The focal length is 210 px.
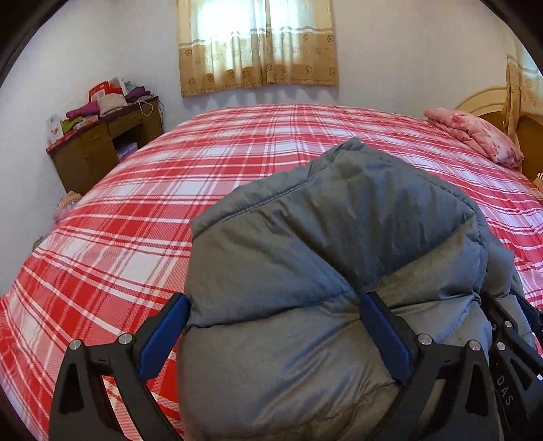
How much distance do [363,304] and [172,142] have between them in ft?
2.279

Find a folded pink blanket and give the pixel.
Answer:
[475,135]

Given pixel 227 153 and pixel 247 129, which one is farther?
pixel 247 129

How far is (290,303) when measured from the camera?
0.093 meters

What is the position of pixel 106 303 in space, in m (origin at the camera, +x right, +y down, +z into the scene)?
(-0.181, 0.076, 0.163)

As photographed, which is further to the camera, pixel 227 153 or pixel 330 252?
pixel 227 153

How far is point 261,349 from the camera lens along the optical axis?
3.18 inches

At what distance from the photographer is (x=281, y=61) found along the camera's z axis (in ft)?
4.571

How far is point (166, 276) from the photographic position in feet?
0.632

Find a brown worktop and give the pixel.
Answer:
(101, 142)

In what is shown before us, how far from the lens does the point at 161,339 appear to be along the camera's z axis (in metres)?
0.071

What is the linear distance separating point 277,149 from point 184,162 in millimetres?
207

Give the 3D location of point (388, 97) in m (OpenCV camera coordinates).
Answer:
(1.106, -1.315, 1.506)

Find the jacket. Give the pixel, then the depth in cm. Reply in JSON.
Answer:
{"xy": [305, 237], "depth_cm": 9.8}

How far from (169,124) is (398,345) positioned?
2492mm

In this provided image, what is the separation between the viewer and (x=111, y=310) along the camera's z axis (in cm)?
15.8

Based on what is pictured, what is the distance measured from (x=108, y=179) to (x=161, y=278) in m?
0.443

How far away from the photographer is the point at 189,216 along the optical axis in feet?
0.871

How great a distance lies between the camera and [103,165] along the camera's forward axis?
114.0 centimetres

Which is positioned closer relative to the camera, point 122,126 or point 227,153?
point 227,153
